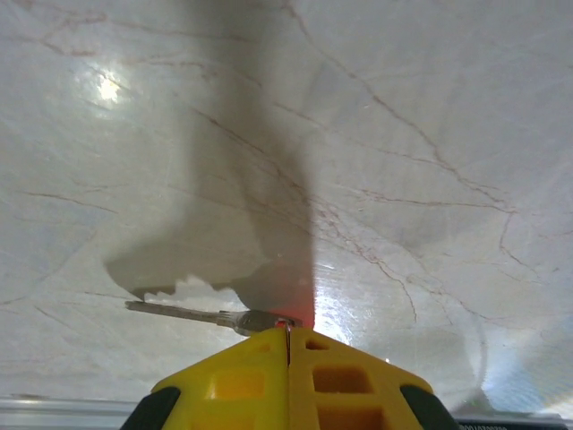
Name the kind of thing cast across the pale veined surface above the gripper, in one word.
Shadow
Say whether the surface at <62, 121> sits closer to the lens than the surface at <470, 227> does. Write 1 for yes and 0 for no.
1
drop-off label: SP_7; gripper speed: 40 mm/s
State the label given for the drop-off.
SP_7
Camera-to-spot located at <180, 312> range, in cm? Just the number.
11.5
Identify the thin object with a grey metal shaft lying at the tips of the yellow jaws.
It looks like a small screwdriver with a metal shaft and a reddish end.
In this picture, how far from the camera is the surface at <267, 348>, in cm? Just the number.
8.2
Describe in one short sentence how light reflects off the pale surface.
The glossy surface shows bright glare spots, one at the upper left and one near the gripper tips.
